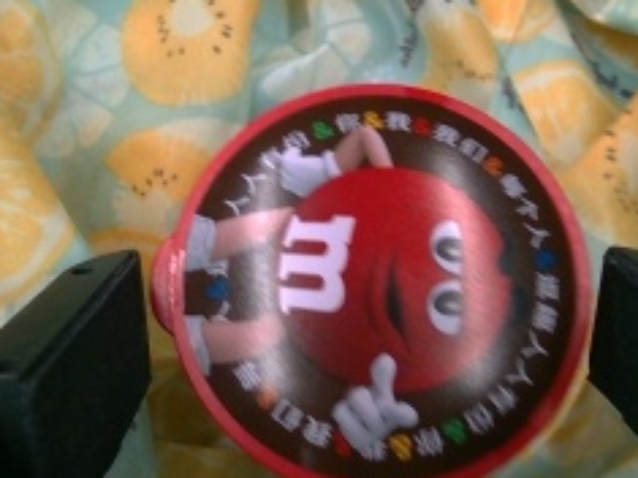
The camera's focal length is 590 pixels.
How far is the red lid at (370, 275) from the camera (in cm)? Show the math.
Physical span ~ 6.0 cm
Edges: (281, 106), (477, 476)
Span in pixels = sqrt((477 - 281)**2 + (476 - 106)**2) = 419 px
Depth = focal length * physical span / span in pixels = 590 * 6.0 / 419 = 8.4 cm
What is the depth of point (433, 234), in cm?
8.8
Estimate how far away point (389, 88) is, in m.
0.086
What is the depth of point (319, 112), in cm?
8.8
